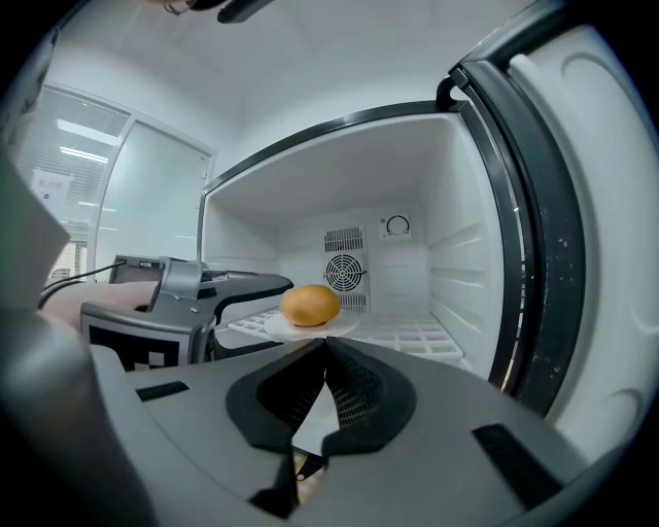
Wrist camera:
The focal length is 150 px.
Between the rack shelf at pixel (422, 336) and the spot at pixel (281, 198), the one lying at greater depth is the spot at pixel (281, 198).
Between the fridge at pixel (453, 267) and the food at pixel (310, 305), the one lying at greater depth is the food.
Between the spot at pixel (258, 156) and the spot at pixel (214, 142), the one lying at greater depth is the spot at pixel (214, 142).
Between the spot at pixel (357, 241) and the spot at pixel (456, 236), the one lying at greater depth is the spot at pixel (357, 241).
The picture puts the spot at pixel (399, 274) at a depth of 12 inches.
